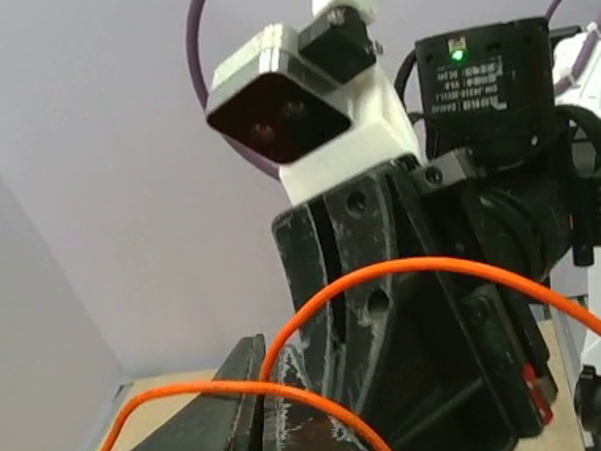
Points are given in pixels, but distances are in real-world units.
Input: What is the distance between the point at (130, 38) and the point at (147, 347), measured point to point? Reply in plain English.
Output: I get 53.7 cm.
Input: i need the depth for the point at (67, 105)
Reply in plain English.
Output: The depth is 87.7 cm.
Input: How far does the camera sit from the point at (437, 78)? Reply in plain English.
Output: It's roughly 26.2 cm from the lens.
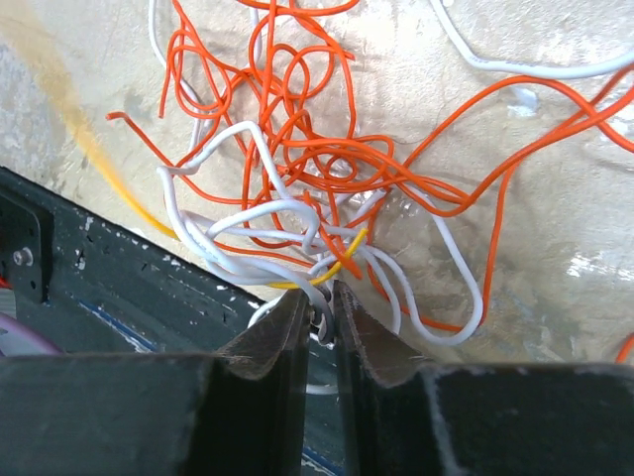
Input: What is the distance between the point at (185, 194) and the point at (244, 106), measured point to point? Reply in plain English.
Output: I get 5.8 cm.
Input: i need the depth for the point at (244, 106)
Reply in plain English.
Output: The depth is 17.0 cm.
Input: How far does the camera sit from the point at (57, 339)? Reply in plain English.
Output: It's roughly 28.6 cm from the lens.
